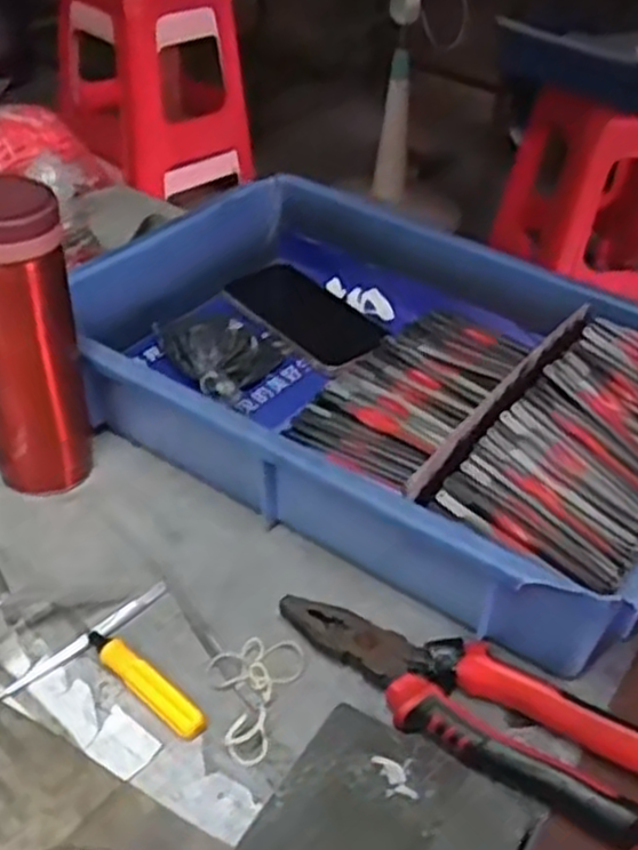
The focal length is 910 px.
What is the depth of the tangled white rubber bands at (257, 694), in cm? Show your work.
Edges: (292, 640), (238, 764)
True size ≈ 7.1 cm
Apparent size = √((292 - 238)² + (764 - 640)²) = 135 px
Distance = focal length · true size / apparent size = 910 · 7.1 / 135 = 47.9 cm
